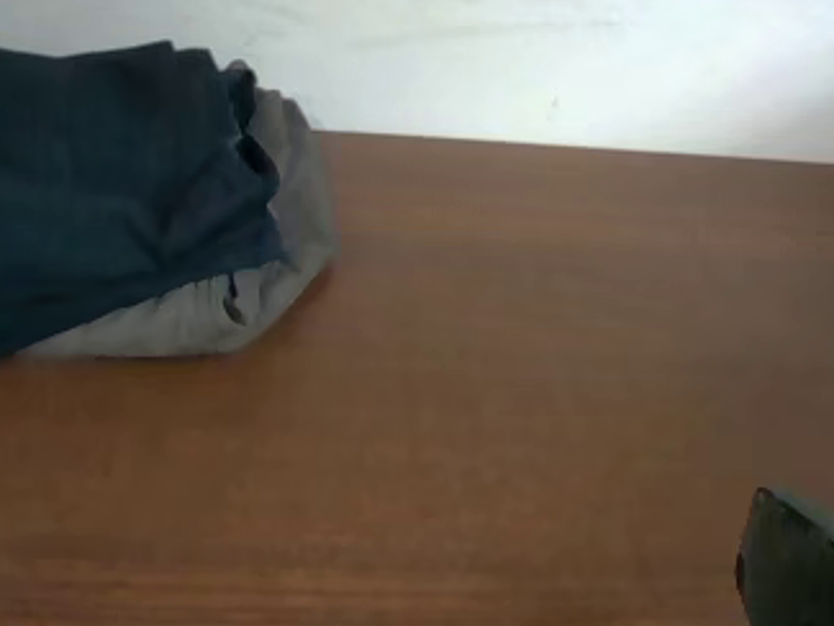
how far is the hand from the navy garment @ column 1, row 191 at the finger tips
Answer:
0.351m
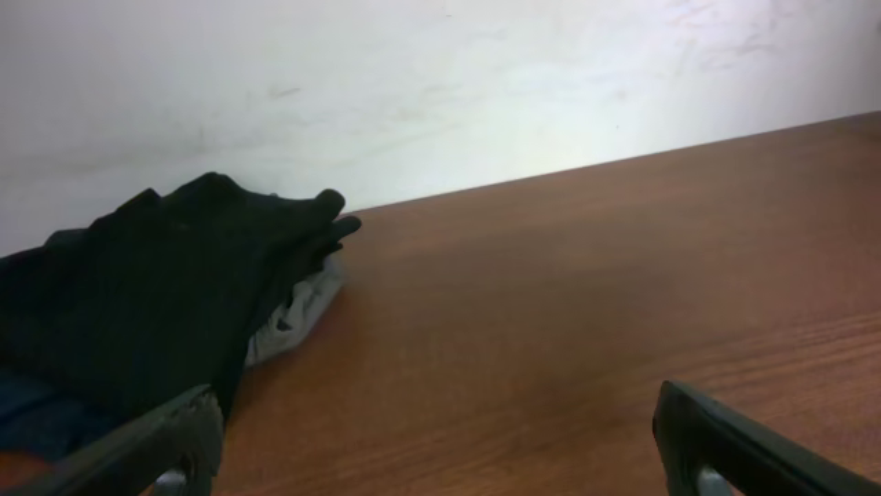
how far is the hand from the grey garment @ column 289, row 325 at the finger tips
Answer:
0.301m
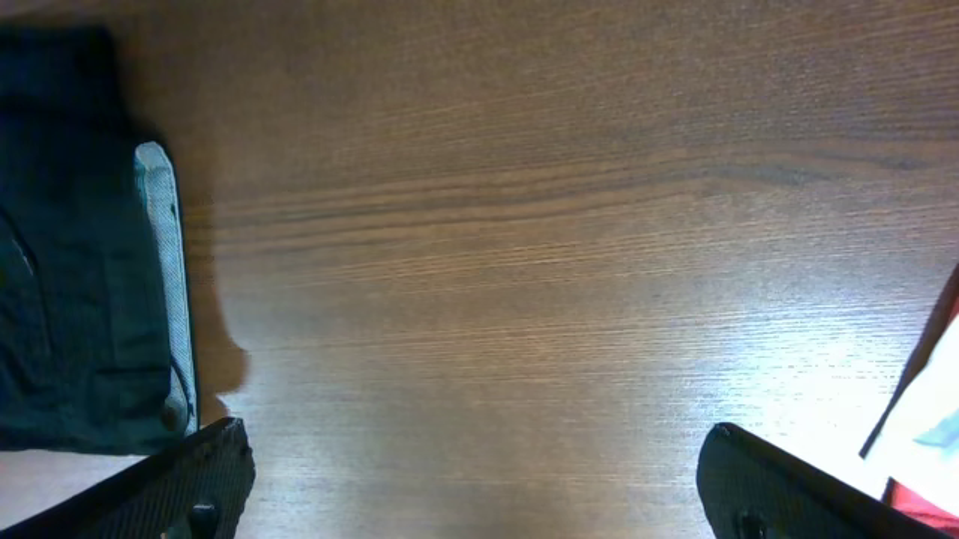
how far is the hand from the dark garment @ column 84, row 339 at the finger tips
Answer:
0.376m
